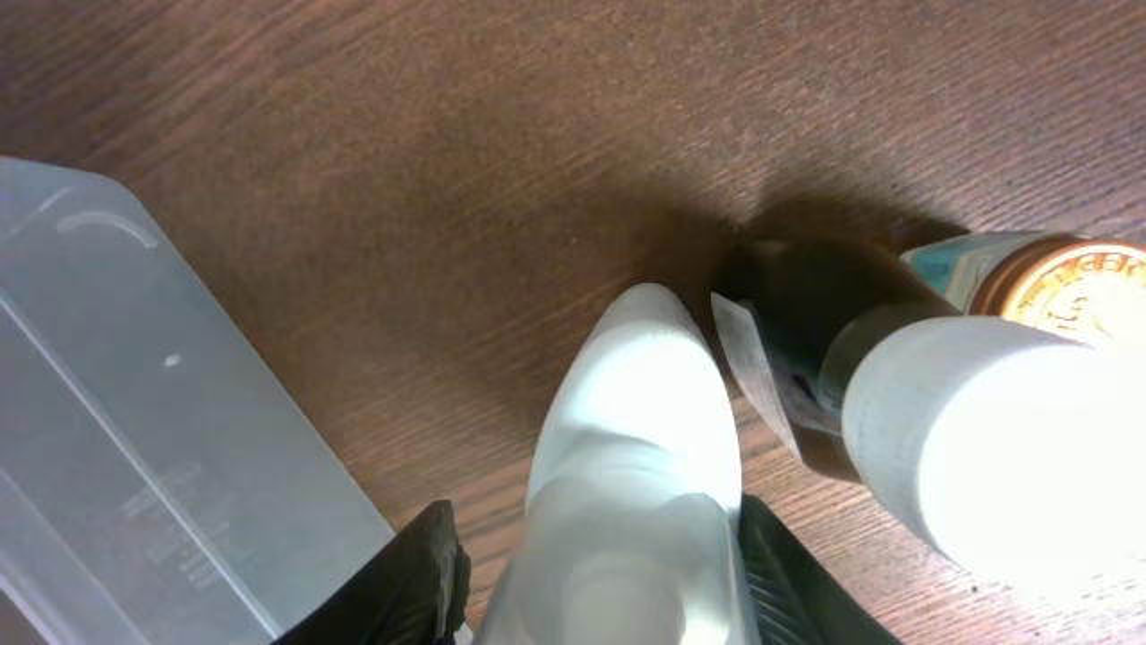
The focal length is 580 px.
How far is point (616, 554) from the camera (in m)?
0.07
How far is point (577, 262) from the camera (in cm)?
17.5
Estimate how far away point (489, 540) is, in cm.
19.0
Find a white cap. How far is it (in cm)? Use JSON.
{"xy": [996, 421], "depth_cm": 6.4}
